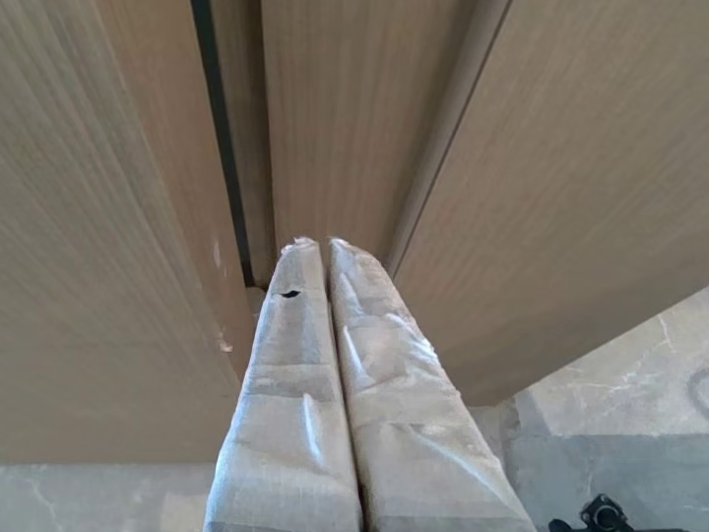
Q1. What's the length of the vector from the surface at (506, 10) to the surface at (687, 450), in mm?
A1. That's roughly 690 mm.

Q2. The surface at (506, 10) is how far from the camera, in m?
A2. The depth is 0.159 m.

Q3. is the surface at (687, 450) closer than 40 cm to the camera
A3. No.

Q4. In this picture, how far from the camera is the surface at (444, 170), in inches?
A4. Looks like 9.0 in.

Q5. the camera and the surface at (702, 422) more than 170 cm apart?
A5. No.

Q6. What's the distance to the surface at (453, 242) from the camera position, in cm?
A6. 29.1 cm.

